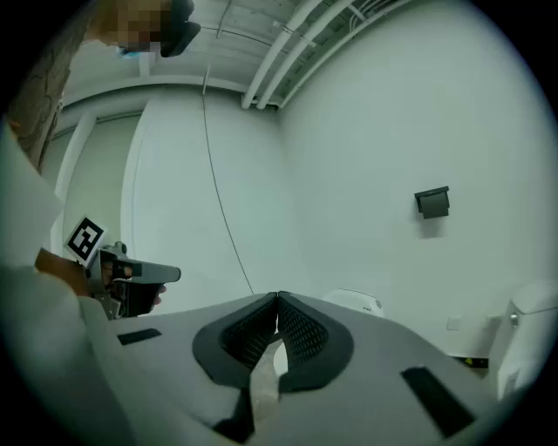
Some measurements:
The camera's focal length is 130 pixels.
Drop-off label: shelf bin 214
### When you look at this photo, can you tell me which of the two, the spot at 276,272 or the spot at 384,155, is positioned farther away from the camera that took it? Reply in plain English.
The spot at 276,272, by depth.

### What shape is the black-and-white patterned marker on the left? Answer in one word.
Square

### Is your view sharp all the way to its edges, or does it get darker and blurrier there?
It gets darker and blurrier towards the edges.

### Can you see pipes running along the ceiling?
Yes, there are pale pipes near the top of the view.

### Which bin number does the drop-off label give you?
Bin 214

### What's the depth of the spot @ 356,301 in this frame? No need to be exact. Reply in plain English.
The spot @ 356,301 sits about 0.60 meters away.

